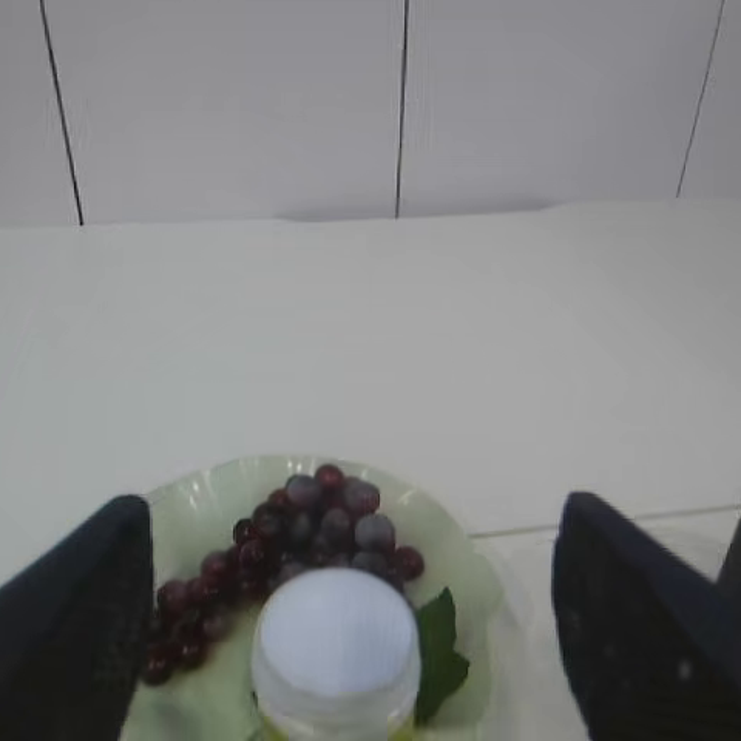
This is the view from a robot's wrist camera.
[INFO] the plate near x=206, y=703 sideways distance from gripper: 0.069 m left
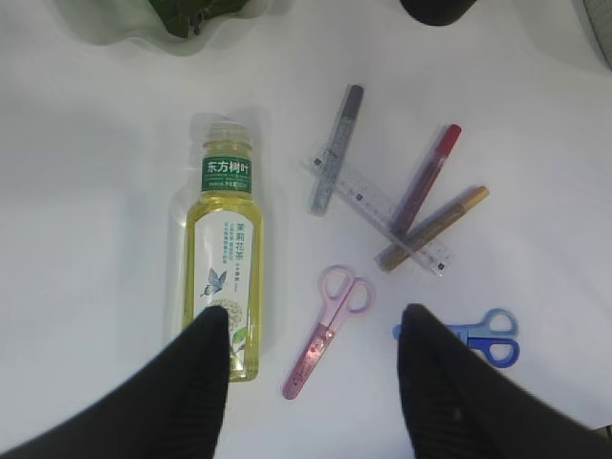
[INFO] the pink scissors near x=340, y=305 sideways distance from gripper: 0.027 m right
